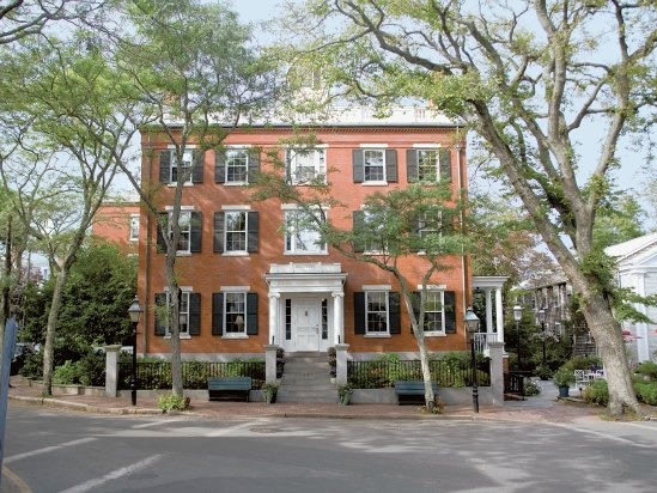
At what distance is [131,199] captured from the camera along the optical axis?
3455 centimetres

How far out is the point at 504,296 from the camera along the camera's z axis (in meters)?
39.2

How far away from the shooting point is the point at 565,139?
1934 centimetres

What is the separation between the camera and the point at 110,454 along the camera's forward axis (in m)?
10.8

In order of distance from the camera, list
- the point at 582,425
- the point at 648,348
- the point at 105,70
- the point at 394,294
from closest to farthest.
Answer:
1. the point at 582,425
2. the point at 105,70
3. the point at 394,294
4. the point at 648,348

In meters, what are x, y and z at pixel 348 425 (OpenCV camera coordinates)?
(0.51, 4.48, 15.58)

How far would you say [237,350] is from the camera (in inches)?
1028

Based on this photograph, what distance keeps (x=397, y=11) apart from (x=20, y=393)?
1872 cm

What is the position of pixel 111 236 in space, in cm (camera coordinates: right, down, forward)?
(-1498, -70, 4313)

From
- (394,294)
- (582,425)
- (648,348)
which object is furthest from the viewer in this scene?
(648,348)

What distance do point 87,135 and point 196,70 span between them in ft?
20.3

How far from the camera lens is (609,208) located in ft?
61.7

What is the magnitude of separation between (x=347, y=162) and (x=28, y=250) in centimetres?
1602

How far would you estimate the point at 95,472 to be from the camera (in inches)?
366

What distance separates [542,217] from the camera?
18361 mm

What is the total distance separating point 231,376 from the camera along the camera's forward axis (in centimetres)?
2161

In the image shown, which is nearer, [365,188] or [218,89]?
[218,89]

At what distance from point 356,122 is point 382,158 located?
6.33 ft

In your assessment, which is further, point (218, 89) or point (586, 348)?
point (586, 348)

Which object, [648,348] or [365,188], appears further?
[648,348]

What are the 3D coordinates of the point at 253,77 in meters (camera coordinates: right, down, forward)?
(-2.23, -5.02, 18.46)

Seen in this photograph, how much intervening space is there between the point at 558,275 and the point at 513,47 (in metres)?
26.7

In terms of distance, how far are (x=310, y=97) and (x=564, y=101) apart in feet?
27.5
